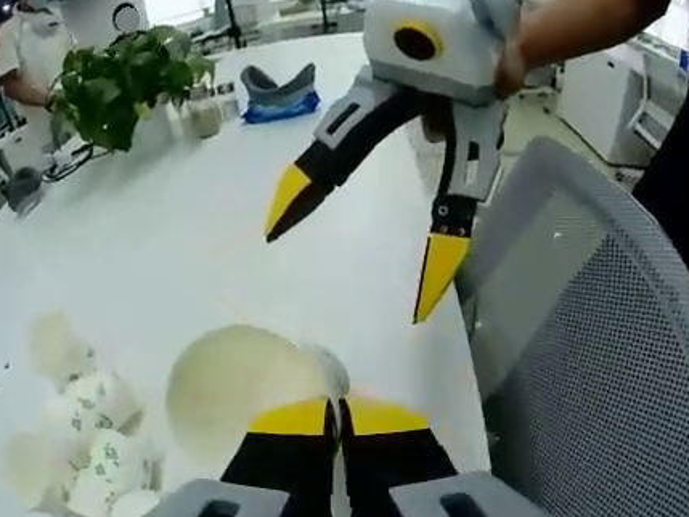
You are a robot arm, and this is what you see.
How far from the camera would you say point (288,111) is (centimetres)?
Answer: 69.3 cm
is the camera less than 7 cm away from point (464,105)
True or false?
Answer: False
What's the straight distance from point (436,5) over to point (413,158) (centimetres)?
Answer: 42.6 cm
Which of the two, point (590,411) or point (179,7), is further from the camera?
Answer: Point (179,7)
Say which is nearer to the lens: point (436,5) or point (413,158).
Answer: Point (436,5)
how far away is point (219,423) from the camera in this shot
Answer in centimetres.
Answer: 11.2 cm
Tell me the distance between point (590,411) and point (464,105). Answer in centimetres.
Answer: 24.5 cm
